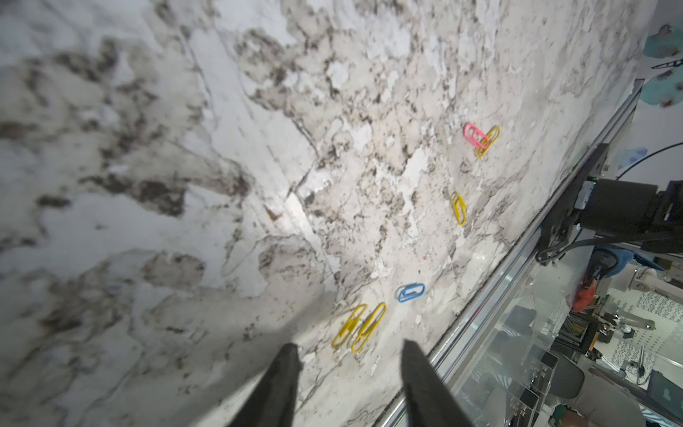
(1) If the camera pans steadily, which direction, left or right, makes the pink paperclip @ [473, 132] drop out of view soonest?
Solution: left
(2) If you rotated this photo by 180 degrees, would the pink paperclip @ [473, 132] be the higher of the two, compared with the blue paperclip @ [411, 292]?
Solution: no
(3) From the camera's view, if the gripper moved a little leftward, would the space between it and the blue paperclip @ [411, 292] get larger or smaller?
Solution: larger
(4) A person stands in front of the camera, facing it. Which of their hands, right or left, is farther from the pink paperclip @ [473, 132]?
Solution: right
